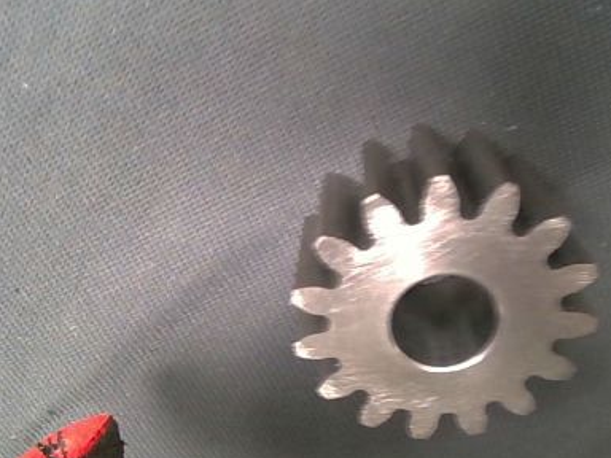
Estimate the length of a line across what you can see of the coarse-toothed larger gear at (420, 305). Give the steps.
Actual span ~ 3.8 cm
Endpoints: (328, 398), (519, 206)
Span in the image = sqrt((519 - 328)**2 + (398 - 206)**2) = 271 px
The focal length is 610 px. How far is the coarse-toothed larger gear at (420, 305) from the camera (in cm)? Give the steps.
Distance from the camera = focal length * actual span / span in the image = 610 * 3.8 / 271 = 8.6 cm
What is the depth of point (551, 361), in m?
0.087
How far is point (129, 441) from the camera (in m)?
0.122
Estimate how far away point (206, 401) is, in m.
0.118
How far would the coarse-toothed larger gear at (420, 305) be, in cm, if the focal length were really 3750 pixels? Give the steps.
Distance from the camera = focal length * actual span / span in the image = 3750 * 3.8 / 271 = 52.6 cm
